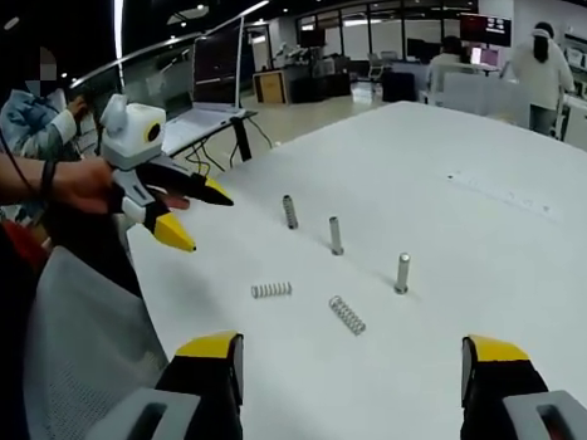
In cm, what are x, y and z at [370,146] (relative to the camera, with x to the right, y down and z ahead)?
(19.8, -19.7, 66.6)

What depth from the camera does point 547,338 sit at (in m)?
0.17

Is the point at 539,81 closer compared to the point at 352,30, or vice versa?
the point at 539,81

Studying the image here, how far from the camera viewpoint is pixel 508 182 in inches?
16.56

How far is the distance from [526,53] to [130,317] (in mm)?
2793

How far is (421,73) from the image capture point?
360.4 cm

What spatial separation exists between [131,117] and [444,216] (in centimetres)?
46.2

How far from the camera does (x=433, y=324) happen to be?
24.4cm

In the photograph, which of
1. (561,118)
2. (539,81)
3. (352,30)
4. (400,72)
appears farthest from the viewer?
(352,30)

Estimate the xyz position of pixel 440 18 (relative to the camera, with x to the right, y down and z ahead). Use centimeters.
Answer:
(285.2, -443.5, 383.6)

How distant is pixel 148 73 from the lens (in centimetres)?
482.8

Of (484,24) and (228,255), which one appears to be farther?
(484,24)

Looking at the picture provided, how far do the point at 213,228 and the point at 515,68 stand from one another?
2620 millimetres

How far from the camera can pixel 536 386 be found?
0.116ft

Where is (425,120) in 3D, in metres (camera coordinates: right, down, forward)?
(0.449, -0.359, 0.806)

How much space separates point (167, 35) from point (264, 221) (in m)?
6.65

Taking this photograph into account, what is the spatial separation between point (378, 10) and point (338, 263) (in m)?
6.44

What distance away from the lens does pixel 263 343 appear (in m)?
0.28

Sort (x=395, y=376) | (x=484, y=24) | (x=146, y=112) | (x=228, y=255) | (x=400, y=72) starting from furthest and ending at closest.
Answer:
(x=400, y=72), (x=484, y=24), (x=228, y=255), (x=146, y=112), (x=395, y=376)

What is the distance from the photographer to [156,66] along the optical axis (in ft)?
15.88

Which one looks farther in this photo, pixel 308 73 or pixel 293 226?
pixel 308 73

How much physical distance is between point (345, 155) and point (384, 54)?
562.5 cm

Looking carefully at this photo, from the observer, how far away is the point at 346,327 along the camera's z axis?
0.27 meters
